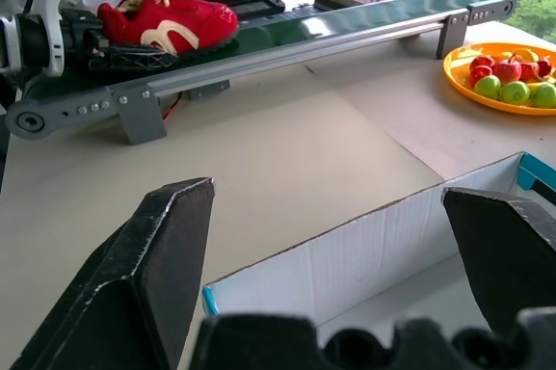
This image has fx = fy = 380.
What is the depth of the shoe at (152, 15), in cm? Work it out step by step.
True size ≈ 14.6 cm
Edges: (100, 6), (237, 31)
Apparent size = √((237 - 100)² + (31 - 6)²) = 139 px
Depth = focal length × true size / apparent size = 380 × 14.6 / 139 = 39.9 cm
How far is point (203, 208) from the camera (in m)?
0.093
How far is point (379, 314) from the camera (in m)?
0.249
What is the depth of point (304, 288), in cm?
22.8
